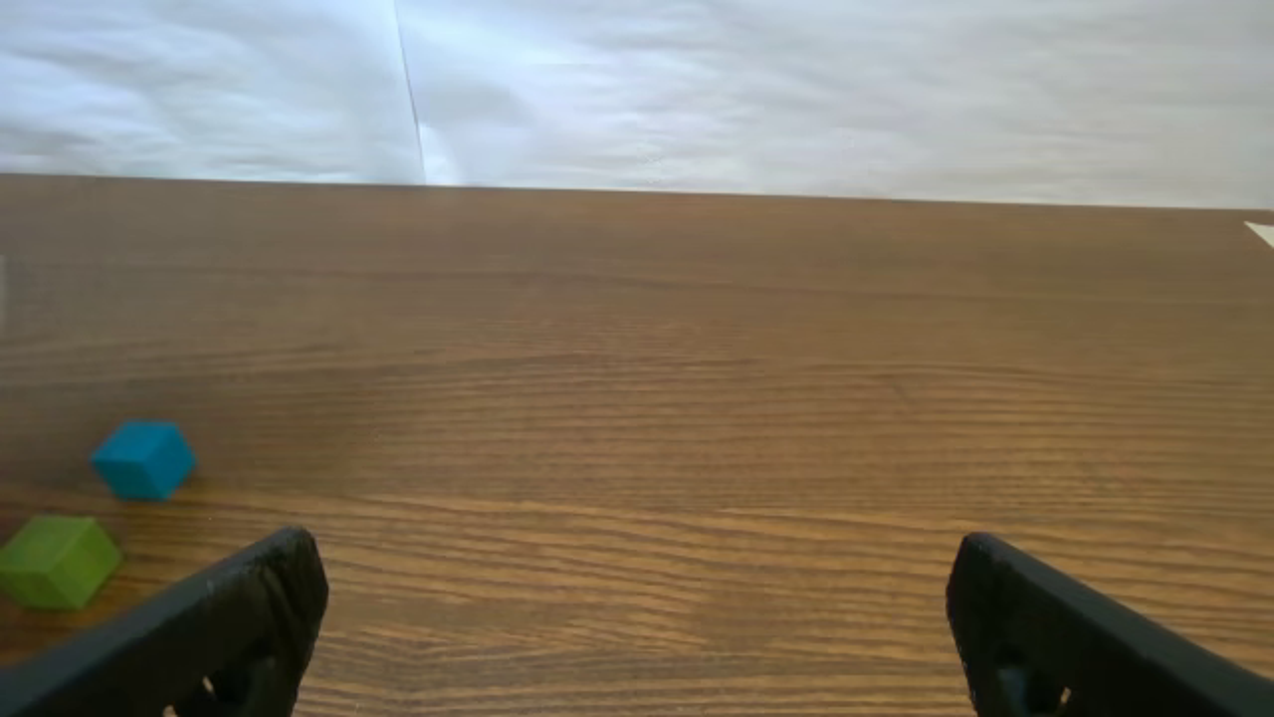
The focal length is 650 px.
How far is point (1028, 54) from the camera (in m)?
0.53
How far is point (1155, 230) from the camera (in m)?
0.56
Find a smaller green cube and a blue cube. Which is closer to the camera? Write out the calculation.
Smaller green cube: at (60, 558), depth ≈ 25.8 cm
Blue cube: at (144, 459), depth ≈ 30.2 cm
Comparison: 25.8 < 30.2
Closer: smaller green cube
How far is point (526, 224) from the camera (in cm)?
55.8
